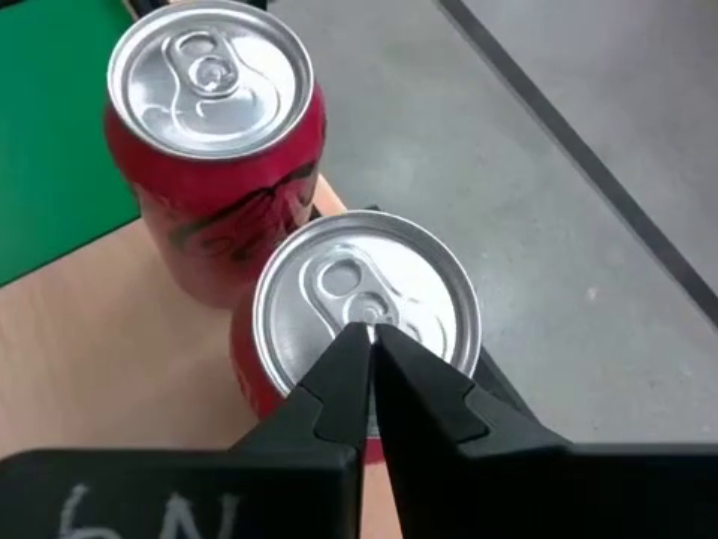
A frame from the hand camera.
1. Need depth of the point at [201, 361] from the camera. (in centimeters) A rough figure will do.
22cm
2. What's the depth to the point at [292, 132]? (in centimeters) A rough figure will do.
13cm
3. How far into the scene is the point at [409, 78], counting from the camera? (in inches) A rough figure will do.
57in
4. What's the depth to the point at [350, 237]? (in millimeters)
127mm
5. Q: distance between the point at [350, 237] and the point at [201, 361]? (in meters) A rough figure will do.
0.13m
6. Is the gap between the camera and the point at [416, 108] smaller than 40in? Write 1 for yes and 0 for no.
0
